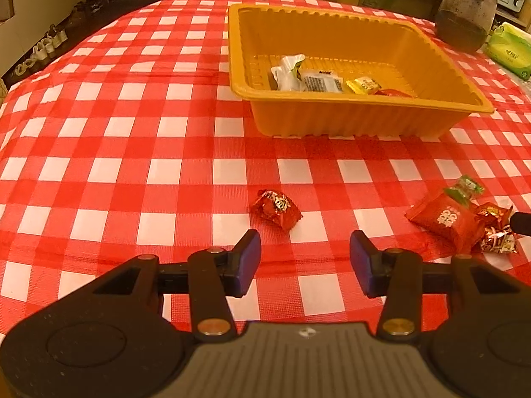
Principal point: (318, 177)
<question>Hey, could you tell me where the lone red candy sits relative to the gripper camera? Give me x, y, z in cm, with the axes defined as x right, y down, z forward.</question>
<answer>-2.1, 3.5, 21.8</answer>
